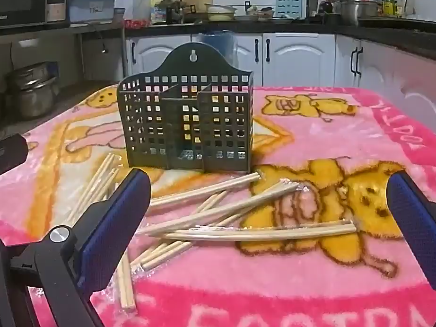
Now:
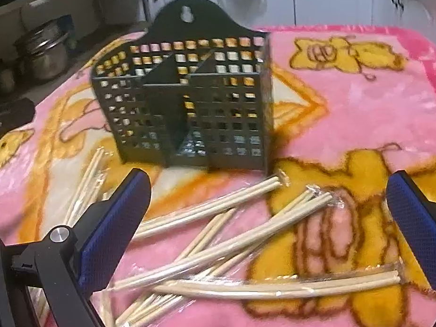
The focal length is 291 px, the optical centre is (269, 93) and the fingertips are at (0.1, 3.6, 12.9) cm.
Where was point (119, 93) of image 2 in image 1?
[138, 105]
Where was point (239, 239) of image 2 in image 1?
[231, 205]
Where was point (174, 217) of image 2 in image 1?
[178, 195]
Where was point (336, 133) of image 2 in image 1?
[300, 151]
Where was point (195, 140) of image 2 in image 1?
[194, 146]
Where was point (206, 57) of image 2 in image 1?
[205, 88]
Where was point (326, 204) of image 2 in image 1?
[295, 188]
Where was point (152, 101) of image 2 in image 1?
[166, 113]
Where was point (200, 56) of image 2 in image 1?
[200, 87]
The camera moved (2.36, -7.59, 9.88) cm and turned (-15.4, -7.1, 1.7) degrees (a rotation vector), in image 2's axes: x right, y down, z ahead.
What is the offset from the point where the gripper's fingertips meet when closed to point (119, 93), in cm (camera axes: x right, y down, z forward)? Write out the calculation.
Same point in image 1: (138, 105)
Lens distortion: large, but it mostly cancels out here
With the camera's turn undone = (138, 105) rotated by (15.4, 7.1, -1.7) degrees = (176, 30)
Shift in y = 30 − 93 = -63 px
Pixels from centre = 30 − 93 = -63 px
Depth = (focal length × move down − pixels from centre × move ahead) ÷ shift = (291 × (-7.59) − (-63) × 9.88) ÷ (-63) = (-2208.69 − (-622.44)) ÷ (-63) = -1586.25 ÷ (-63) = 25.2 cm
Right of the camera ≈ -14.3 cm
Down from the camera ≈ 0.0 cm
From the fingertips = (right, down, depth) − fingertips = (-14.3, 0.0, 25.2) − (0.1, 3.6, 12.9) = (-14.4, -3.6, 12.3) cm
Would the fingertips close on that exact spot? no
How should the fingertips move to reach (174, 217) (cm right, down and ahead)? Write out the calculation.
Same point in image 1: (178, 195)
Lens distortion: large, but it mostly cancels out here
With the camera's turn undone = (178, 195) rotated by (15.4, 7.1, -1.7) degrees = (222, 113)
Shift in y = 113 − 217 = -104 px
Pixels from centre = 113 − 93 = 20 px
Depth = (focal length × move down − pixels from centre × move ahead) ÷ shift = (291 × (-7.59) − 20 × 9.88) ÷ (-104) = (-2208.69 − 197.6) ÷ (-104) = -2406.29 ÷ (-104) = 23.1 cm
Right of the camera ≈ -8.4 cm
Down from the camera ≈ 11.0 cm
From the fingertips = (right, down, depth) − fingertips = (-8.4, 11.0, 23.1) − (0.1, 3.6, 12.9) = (-8.5, 7.4, 10.2) cm
Would the fingertips close on that exact spot? no
